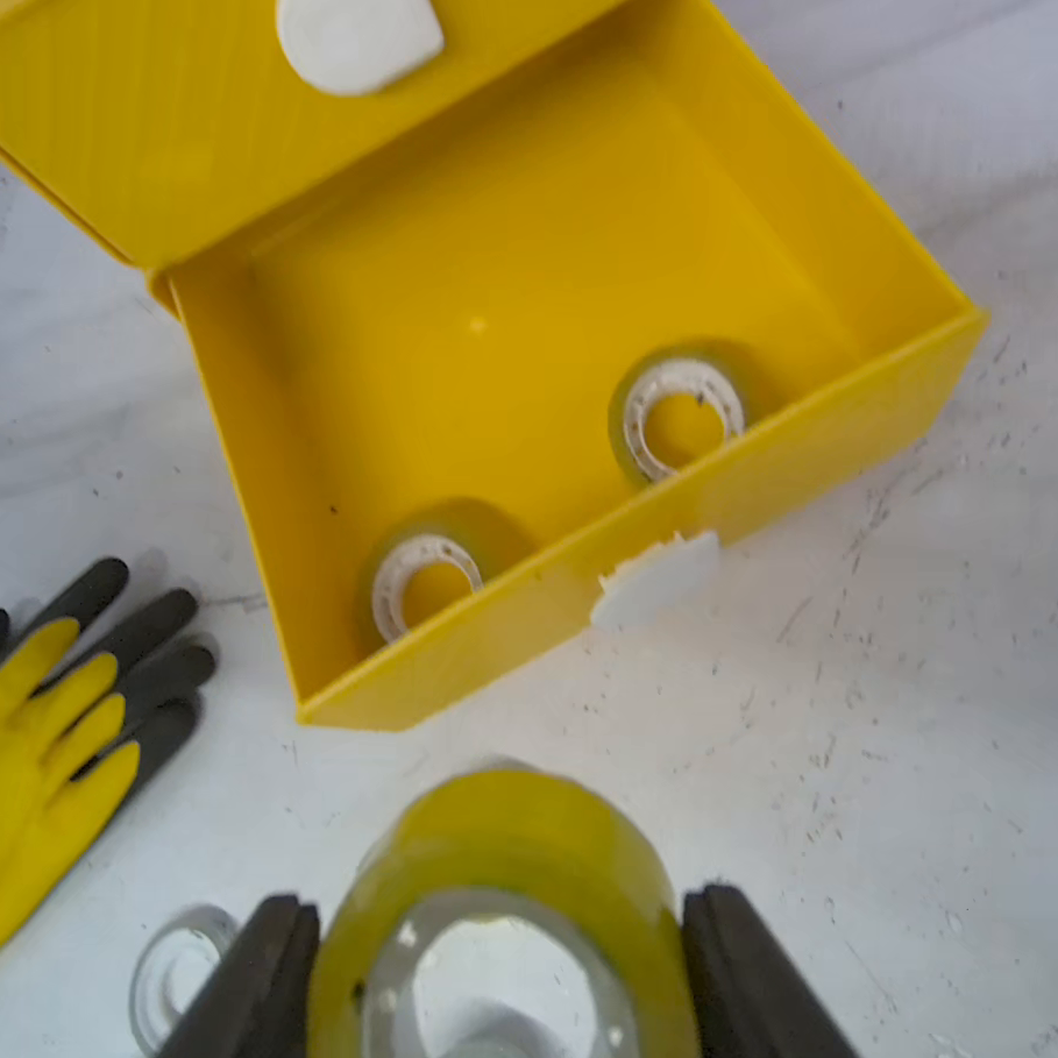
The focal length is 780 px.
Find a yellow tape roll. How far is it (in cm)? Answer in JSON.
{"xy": [511, 839], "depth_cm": 8.1}
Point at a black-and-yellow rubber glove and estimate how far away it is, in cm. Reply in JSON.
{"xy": [14, 786], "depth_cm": 34.3}
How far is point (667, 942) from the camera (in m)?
0.082
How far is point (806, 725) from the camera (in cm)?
27.8
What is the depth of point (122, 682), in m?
0.343
